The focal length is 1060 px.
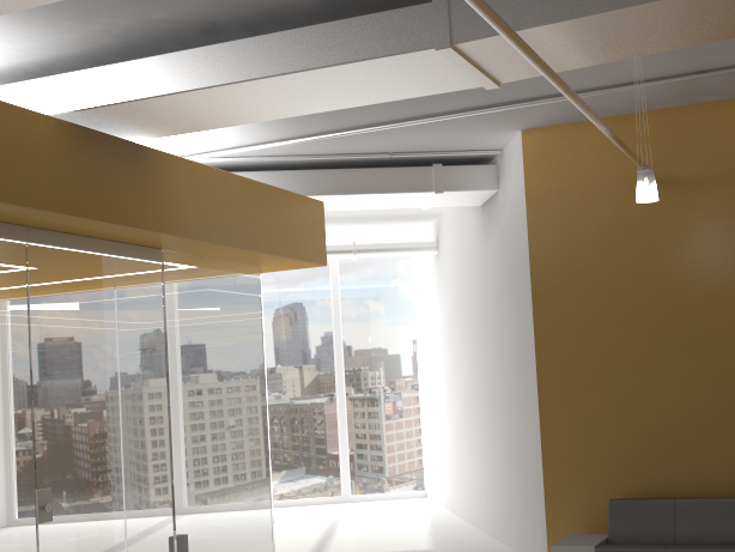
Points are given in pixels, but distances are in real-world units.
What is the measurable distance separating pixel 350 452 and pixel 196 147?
28.6ft

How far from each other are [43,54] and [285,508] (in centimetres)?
1160

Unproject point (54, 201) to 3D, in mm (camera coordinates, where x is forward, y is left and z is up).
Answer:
(7602, 2209, 520)

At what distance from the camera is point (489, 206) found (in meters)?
12.6

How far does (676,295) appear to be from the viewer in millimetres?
10186

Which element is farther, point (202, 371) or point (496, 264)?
point (496, 264)

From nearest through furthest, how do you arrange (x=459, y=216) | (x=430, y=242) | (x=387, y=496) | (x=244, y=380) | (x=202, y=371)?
1. (x=202, y=371)
2. (x=244, y=380)
3. (x=459, y=216)
4. (x=430, y=242)
5. (x=387, y=496)

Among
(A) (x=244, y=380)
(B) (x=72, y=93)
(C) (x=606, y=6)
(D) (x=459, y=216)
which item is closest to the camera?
(C) (x=606, y=6)

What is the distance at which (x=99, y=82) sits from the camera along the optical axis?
7727 mm

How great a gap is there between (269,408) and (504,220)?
309 inches

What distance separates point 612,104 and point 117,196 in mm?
4758

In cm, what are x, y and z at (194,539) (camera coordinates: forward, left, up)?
(957, 157, -239)

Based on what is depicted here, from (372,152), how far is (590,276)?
2.77 m

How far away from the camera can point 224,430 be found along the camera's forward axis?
1021 cm

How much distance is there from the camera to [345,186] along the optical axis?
11.9m

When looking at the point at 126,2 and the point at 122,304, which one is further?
the point at 122,304

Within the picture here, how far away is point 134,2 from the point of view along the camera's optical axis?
23.0 ft

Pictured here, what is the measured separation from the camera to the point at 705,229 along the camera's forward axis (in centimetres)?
1013

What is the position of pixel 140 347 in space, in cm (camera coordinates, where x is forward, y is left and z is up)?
(917, 195, -62)

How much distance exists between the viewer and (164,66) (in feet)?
24.6

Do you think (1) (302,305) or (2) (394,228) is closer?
(2) (394,228)

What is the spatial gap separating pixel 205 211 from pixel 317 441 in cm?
967

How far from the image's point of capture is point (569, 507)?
411 inches
